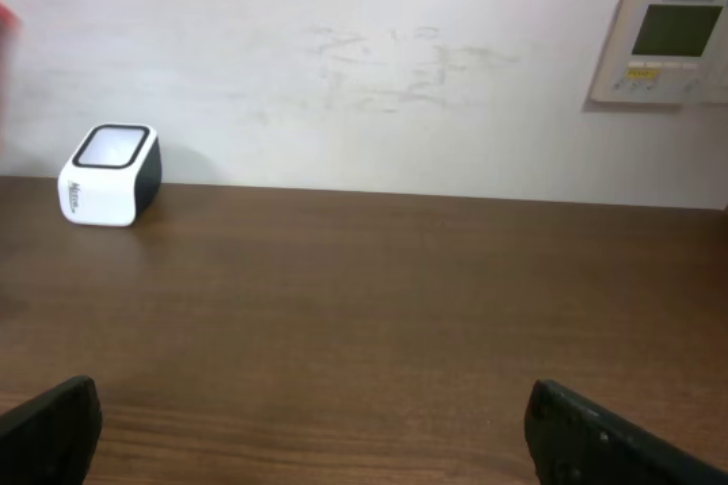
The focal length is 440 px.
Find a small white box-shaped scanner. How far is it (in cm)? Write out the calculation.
Location: (111, 172)
Endpoints: (60, 174), (162, 174)
Size in pixels = 162 - 60 = 102 px
Actual size ≈ 12.0 cm
Depth = focal length * actual size / size in pixels = 440 * 12.0 / 102 = 51.8 cm
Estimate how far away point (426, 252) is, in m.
0.485
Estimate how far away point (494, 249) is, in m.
0.497
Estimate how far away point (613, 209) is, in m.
0.611
